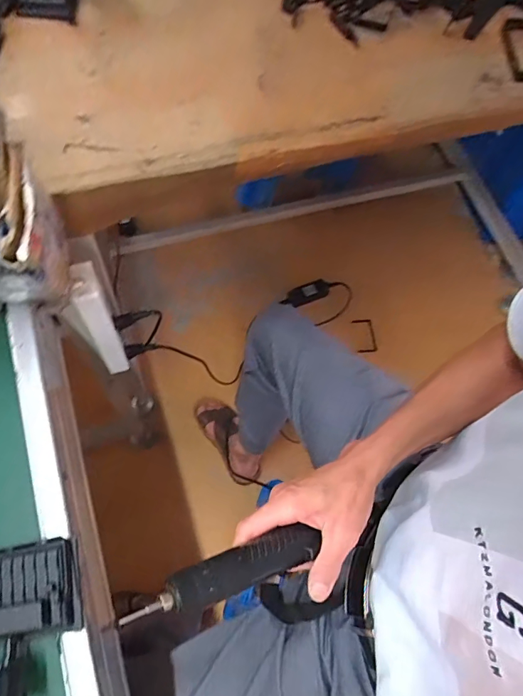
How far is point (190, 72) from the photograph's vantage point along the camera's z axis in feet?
1.968

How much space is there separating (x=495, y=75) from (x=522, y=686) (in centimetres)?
71.3

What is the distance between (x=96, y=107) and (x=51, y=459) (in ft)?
1.361

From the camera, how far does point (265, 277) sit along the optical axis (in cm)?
160.2

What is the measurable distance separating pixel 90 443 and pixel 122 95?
0.725m

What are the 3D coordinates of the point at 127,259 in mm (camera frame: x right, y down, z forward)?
(-371, -232, 1235)

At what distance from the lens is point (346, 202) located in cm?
150.7

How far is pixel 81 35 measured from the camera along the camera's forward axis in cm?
62.5

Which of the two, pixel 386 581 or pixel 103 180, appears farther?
pixel 103 180

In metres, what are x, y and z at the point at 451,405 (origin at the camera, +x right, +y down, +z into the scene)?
(0.176, 0.058, 0.431)

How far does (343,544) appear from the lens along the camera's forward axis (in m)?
0.360

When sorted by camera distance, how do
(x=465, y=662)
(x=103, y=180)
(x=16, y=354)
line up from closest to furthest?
1. (x=465, y=662)
2. (x=16, y=354)
3. (x=103, y=180)

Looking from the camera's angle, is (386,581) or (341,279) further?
(341,279)

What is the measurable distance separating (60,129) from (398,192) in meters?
1.228

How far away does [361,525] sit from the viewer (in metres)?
0.371

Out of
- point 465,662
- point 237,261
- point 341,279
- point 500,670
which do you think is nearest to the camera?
point 500,670

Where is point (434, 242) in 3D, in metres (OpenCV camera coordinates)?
(0.611, -0.360, 1.737)

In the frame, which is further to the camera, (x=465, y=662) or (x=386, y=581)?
(x=386, y=581)

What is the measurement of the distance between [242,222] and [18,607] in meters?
1.243

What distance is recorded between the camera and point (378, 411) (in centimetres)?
64.6

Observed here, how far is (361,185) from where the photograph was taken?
1.485m

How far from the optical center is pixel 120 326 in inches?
25.70

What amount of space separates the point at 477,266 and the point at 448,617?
5.608ft
